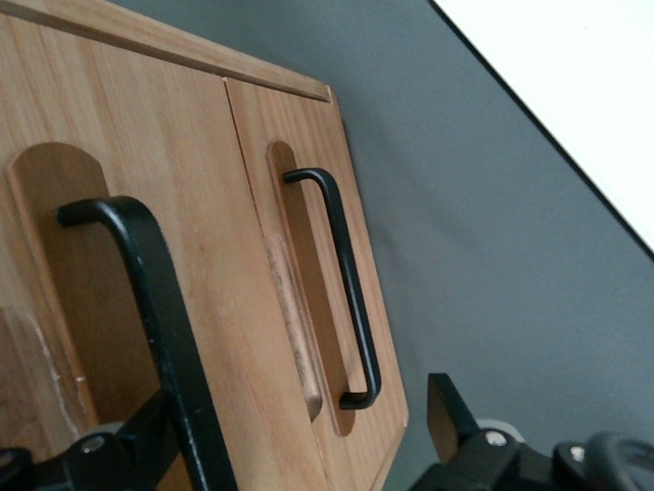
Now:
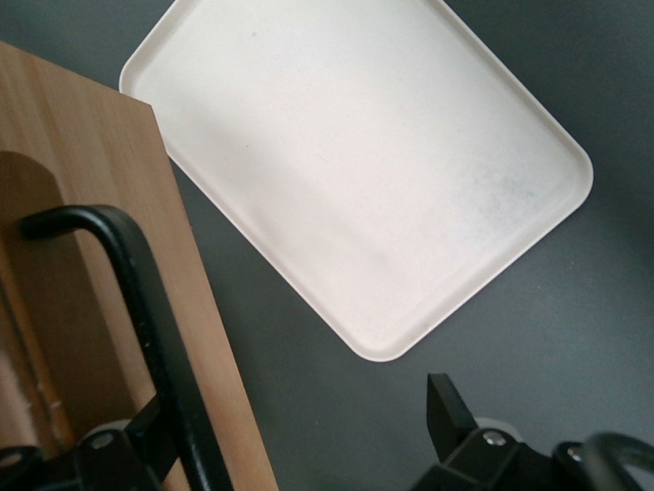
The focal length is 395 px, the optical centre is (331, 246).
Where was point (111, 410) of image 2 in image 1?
moved
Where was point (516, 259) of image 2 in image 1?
out of view
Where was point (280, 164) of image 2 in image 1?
[639, 50]
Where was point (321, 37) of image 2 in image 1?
out of view
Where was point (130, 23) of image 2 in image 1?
out of view
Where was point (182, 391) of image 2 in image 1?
on the gripper
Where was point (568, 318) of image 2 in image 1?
out of view
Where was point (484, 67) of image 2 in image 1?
out of view
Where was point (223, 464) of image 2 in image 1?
on the gripper
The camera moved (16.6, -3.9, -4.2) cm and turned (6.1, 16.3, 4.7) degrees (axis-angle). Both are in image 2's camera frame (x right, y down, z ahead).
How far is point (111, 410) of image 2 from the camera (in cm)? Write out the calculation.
In image 1: it moved, so can't triangulate
Estimated depth ≈ 12.9 cm
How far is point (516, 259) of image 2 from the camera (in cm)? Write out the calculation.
In image 1: out of view, so can't triangulate
Estimated depth ≈ 35.7 cm
